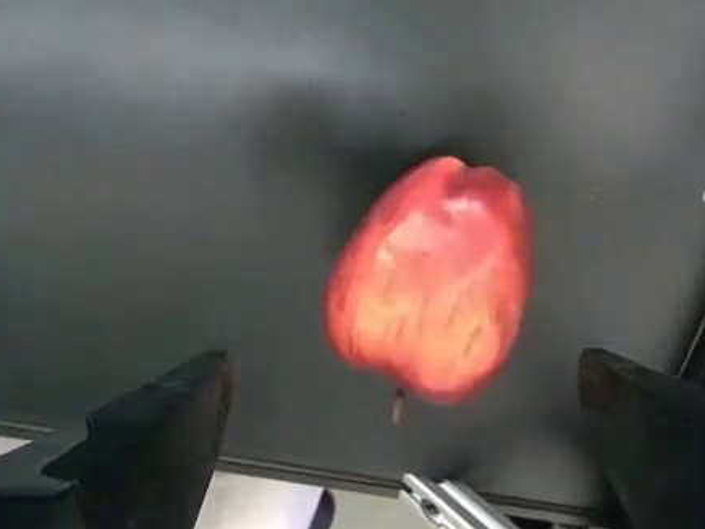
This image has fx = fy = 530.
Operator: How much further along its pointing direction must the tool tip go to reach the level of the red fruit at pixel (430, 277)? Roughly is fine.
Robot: That'd be 4 cm.
